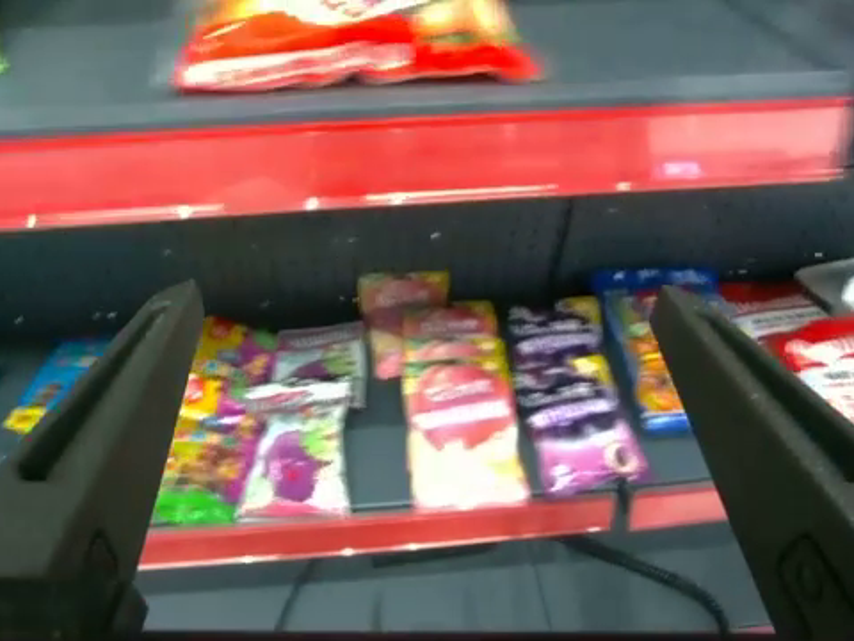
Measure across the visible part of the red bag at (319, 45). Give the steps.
Actual size ≈ 16.5 cm
Opposite edges: (185, 45), (516, 45)
Size in the image = 516 - 185 = 331 px
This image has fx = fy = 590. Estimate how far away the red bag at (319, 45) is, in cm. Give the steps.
Distance from the camera = focal length * actual size / size in the image = 590 * 16.5 / 331 = 29.4 cm
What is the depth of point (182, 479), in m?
0.577
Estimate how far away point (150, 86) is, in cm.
29.6
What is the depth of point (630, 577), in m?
0.914
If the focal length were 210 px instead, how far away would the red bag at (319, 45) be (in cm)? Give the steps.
Distance from the camera = focal length * actual size / size in the image = 210 * 16.5 / 331 = 10.5 cm
